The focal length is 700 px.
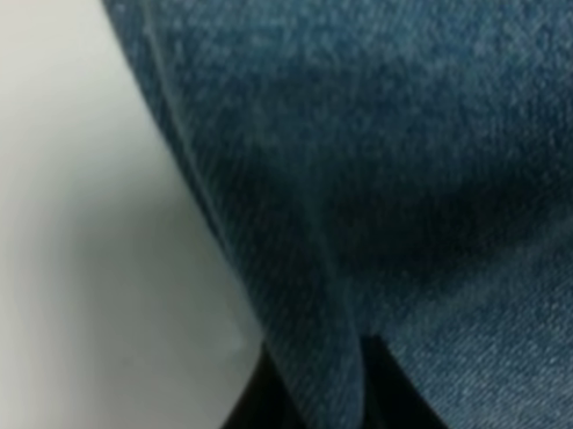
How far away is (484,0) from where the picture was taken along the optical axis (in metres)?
0.11

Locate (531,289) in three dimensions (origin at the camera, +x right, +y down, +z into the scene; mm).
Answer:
(43, 13, 125)

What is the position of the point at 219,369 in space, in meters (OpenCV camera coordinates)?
(-0.011, 0.027, 0.122)

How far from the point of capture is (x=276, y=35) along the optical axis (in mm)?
106

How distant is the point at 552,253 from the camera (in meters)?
0.12

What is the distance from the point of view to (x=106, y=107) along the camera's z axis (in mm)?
102

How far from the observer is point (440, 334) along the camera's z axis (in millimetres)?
125

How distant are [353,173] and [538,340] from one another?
1.85 inches

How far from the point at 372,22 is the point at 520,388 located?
0.06m

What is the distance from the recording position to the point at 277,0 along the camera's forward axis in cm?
10.6

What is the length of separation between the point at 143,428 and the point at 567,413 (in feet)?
0.19

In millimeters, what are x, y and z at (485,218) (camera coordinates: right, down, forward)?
(33, 1, 117)

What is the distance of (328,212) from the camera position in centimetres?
11.4

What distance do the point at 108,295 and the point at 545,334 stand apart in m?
0.08

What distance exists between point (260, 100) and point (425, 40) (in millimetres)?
27

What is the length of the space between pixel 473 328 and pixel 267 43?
6.2 cm

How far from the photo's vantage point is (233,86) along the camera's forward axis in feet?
0.34

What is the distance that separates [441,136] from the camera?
0.366 ft
